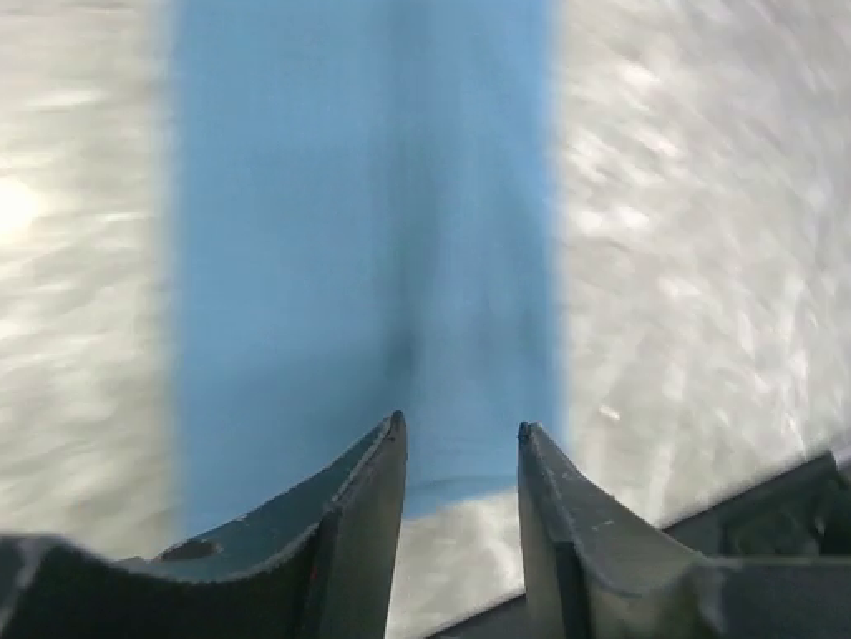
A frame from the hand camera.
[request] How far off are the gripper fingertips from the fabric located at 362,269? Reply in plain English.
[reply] Right now, the fabric located at 362,269 is 0.143 m from the gripper tips.
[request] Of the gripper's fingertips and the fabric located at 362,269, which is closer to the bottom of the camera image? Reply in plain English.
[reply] The gripper's fingertips are closer to the bottom edge than the fabric located at 362,269.
